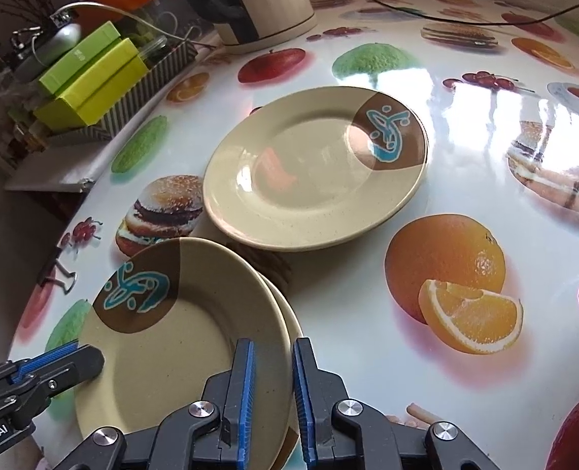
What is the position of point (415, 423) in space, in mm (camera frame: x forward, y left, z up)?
(108, -56, -79)

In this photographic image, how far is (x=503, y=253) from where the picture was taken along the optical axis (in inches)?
5.31

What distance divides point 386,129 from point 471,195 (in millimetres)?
68

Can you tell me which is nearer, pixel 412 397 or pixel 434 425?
pixel 434 425

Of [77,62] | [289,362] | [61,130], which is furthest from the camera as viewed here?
[61,130]

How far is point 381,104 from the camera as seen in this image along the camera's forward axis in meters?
0.20

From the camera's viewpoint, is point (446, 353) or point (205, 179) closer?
point (446, 353)

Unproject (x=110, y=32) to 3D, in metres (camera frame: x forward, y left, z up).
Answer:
(0.362, 0.274, 0.337)

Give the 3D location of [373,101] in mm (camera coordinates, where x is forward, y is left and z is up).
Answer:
(203, -60, 96)

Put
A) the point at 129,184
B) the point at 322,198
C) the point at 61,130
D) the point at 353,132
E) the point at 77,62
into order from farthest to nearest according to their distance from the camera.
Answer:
1. the point at 61,130
2. the point at 77,62
3. the point at 129,184
4. the point at 353,132
5. the point at 322,198

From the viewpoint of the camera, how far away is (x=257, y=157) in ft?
0.72

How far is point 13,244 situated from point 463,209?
1146 mm

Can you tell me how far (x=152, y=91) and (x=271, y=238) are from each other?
39.6 cm

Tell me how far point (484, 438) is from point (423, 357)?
0.163ft

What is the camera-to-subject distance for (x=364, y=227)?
146 millimetres

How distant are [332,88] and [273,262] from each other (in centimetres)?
14.6

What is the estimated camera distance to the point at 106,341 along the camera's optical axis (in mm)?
160

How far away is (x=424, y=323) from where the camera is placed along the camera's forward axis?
0.13 m

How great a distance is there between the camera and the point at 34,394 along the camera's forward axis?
98 mm

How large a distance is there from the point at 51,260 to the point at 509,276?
40.6cm

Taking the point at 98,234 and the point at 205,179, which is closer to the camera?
the point at 205,179

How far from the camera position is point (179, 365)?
14.2 cm

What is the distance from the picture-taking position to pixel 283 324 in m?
0.12
